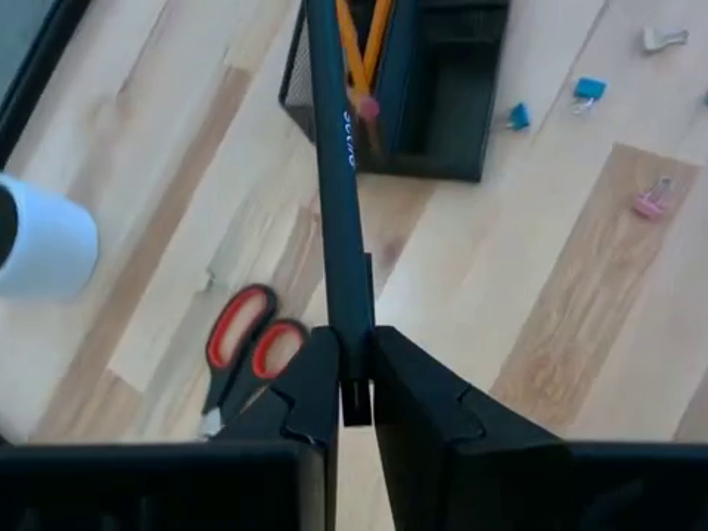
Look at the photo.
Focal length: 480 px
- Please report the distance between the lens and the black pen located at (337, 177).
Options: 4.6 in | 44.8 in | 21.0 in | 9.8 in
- 4.6 in
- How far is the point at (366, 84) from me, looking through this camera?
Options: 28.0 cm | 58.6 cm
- 28.0 cm
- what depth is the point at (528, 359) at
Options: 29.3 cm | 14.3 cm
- 29.3 cm
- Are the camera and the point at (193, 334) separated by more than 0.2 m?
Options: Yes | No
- Yes
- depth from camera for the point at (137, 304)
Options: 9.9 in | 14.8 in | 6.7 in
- 14.8 in
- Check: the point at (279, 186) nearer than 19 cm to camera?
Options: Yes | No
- No
